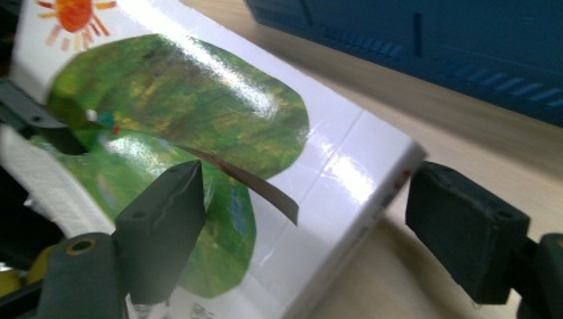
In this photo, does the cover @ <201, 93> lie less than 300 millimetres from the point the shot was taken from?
yes
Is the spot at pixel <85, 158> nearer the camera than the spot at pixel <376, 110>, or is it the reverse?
the spot at pixel <85, 158>
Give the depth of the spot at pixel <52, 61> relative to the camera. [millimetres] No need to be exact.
145 millimetres
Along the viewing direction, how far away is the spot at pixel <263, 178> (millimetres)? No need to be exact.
92 millimetres
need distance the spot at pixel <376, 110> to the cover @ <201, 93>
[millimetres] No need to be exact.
98 millimetres
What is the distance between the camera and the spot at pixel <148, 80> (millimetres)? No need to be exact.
132 millimetres
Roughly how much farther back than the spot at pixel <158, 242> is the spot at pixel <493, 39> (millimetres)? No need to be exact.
50 millimetres
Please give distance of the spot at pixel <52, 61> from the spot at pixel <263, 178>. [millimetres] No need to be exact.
134 millimetres
